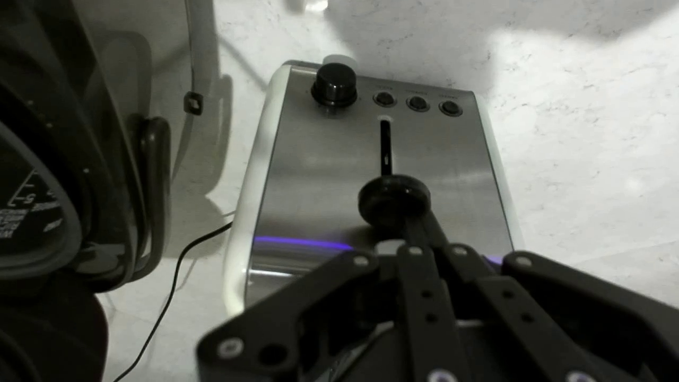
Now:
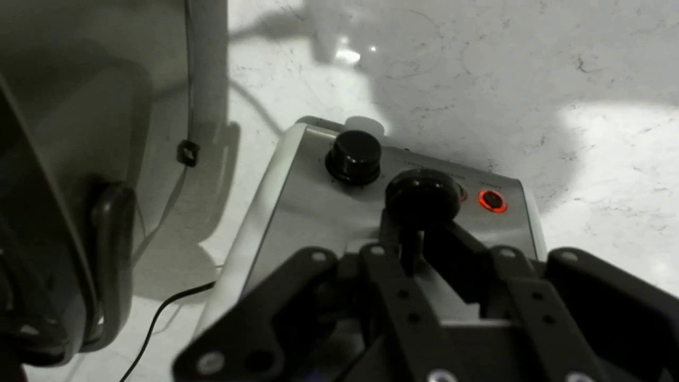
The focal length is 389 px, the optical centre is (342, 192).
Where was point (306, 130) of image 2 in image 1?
[292, 70]
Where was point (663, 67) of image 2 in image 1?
out of view
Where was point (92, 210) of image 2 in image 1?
[141, 141]
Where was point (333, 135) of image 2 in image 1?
[314, 71]
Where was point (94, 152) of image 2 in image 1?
[138, 94]
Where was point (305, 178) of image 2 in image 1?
[297, 107]
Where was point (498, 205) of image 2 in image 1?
[455, 110]
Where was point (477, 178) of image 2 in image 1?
[437, 92]
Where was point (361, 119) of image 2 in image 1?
[336, 56]
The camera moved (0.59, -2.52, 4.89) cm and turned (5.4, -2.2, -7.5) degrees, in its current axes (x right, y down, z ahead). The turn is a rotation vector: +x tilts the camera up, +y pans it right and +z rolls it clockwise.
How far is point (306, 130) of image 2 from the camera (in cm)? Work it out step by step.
In image 1: (292, 70)
Lens distortion: small
With the camera's turn undone = (292, 70) rotated by (-5.4, 2.2, 7.5) degrees = (322, 105)
Disparity in y = 105 - 130 = -25 px
Pixels from centre = 105 - 192 = -87 px
Depth = (focal length * move down - pixels from centre * move ahead) / disparity = (389 * (-2.52) - (-87) * 4.89) / (-25) = (-980.28 - (-425.43)) / (-25) = -554.85 / (-25) = 22.2 cm
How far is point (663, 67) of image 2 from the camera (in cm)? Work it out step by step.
In image 1: out of view, so can't triangulate
Estimated depth ~ 19.5 cm
